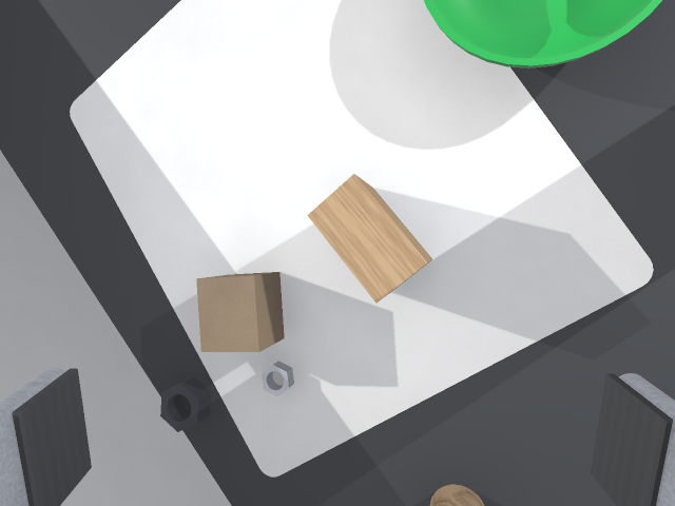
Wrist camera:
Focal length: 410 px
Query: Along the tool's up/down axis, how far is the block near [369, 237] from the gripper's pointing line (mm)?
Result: 22 mm up
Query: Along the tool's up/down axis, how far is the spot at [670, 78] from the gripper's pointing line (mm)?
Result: 92 mm up
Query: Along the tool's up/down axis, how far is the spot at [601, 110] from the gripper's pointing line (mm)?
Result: 79 mm up
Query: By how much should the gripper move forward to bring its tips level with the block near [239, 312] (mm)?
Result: about 123 mm
